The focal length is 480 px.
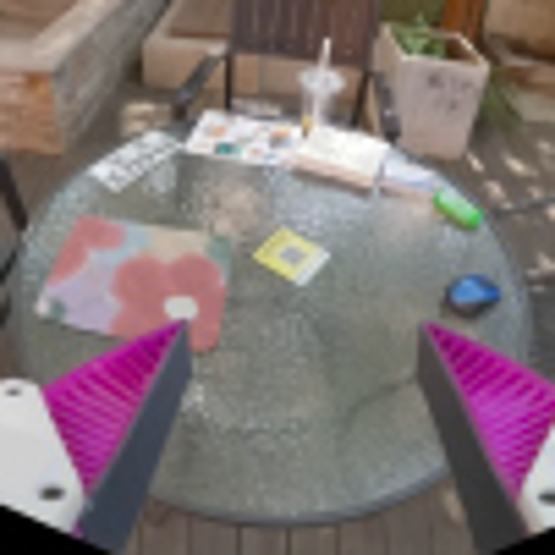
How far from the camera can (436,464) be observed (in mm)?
512

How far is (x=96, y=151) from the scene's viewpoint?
1997 mm

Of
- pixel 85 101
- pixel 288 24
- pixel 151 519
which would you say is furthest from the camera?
pixel 85 101

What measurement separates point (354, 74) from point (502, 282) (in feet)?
6.386

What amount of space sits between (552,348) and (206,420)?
89.8 centimetres

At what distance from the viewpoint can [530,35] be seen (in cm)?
307.9

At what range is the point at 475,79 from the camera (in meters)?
1.860

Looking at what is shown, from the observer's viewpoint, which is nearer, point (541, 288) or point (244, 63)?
point (541, 288)

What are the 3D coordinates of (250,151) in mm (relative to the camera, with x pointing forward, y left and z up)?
(884, 53, 236)

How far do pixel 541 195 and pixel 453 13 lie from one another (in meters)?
1.069

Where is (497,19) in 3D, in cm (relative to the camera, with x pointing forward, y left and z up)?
(300.6, -170.0, 189.0)

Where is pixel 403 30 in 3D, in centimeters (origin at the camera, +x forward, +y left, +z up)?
(195.9, -59.0, 112.3)

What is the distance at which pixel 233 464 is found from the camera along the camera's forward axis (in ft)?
1.665

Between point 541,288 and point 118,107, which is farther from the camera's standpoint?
point 118,107

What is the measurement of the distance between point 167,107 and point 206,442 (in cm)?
210.9

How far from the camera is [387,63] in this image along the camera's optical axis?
1973 mm

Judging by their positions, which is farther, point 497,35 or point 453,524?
point 497,35

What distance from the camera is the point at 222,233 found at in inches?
29.15

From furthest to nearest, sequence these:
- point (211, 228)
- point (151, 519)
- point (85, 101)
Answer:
point (85, 101) > point (151, 519) > point (211, 228)

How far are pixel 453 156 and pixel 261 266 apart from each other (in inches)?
71.46

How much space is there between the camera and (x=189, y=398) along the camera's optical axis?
0.557 meters

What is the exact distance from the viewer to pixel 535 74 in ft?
9.146

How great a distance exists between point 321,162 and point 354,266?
8.98 inches
